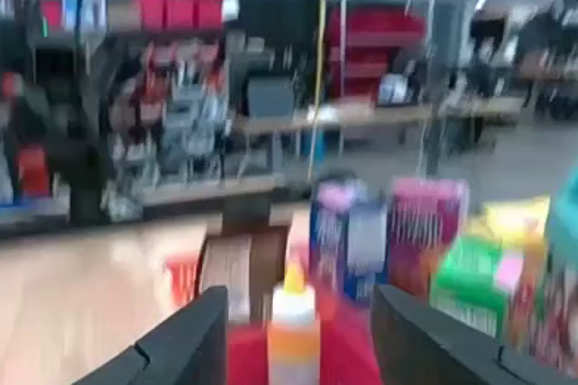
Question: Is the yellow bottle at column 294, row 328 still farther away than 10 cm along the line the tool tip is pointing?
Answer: yes

